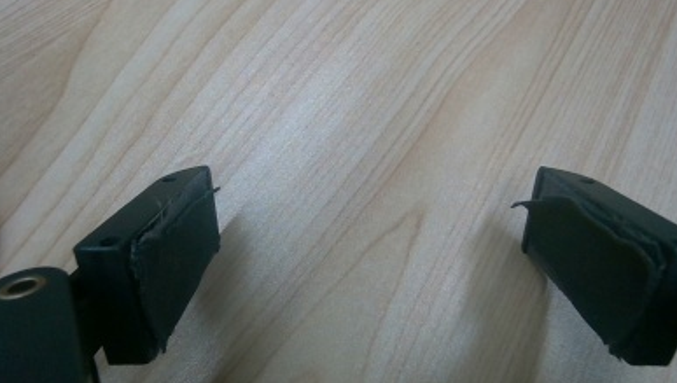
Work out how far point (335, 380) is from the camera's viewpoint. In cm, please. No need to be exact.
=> 9
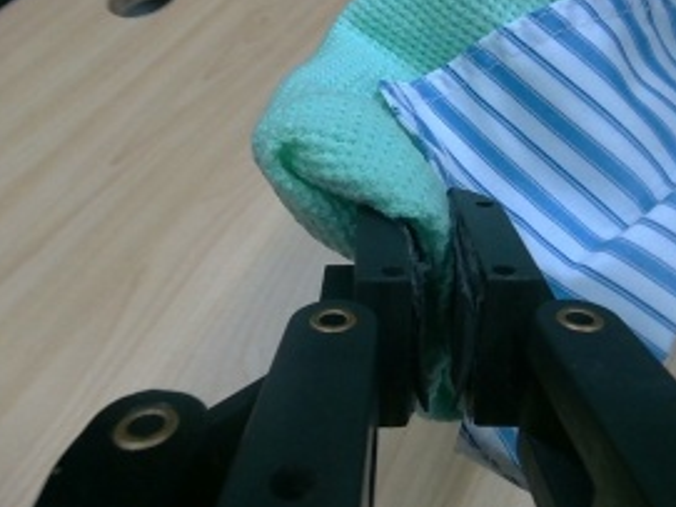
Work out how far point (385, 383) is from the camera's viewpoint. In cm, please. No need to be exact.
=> 8
